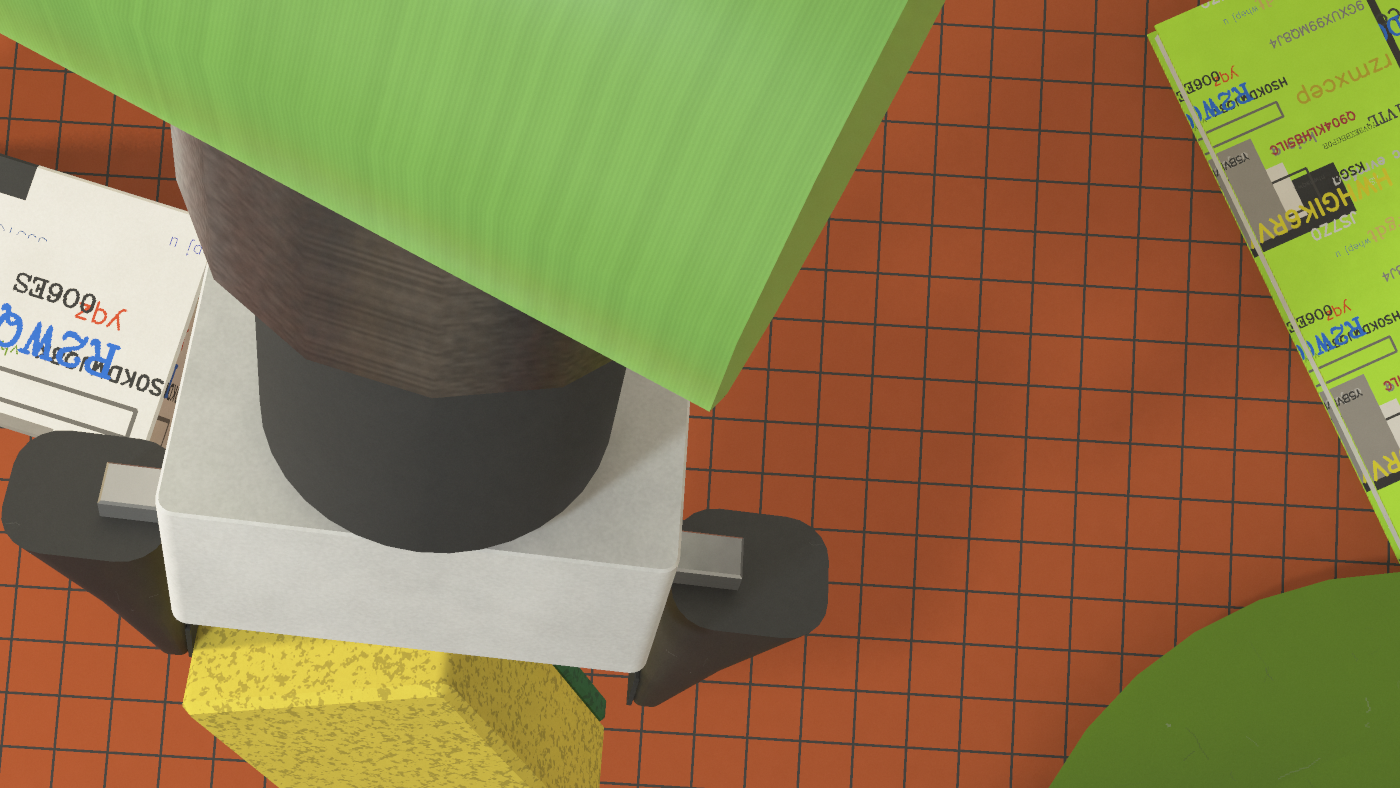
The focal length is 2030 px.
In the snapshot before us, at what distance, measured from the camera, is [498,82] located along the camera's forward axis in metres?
0.193

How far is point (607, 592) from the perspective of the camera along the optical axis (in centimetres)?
34.6

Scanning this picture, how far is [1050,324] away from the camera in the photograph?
0.619m

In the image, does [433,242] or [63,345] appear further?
[63,345]

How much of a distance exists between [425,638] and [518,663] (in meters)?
0.081

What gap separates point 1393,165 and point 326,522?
0.400m

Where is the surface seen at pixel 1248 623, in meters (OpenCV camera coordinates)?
(0.160, 0.067, 0.594)

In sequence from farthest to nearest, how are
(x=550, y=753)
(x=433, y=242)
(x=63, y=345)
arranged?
(x=63, y=345)
(x=550, y=753)
(x=433, y=242)

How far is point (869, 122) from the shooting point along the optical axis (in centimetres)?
24.0

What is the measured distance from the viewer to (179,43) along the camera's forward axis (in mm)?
205

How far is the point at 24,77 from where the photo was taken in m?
0.626

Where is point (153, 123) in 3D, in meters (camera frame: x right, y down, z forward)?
(-0.168, -0.083, 0.625)

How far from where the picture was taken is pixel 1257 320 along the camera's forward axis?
620 millimetres

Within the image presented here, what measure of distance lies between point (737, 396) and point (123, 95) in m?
0.399

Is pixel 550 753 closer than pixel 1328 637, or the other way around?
pixel 550 753

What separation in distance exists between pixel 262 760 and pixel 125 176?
0.246 metres

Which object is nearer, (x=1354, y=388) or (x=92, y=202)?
(x=92, y=202)

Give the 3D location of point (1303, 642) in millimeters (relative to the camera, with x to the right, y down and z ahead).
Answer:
(177, 73, 596)

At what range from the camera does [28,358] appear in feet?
1.761

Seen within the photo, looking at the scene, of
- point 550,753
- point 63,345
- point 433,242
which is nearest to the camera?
point 433,242

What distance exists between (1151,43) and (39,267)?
1.099ft

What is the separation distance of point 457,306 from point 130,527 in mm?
154

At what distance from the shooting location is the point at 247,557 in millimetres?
342
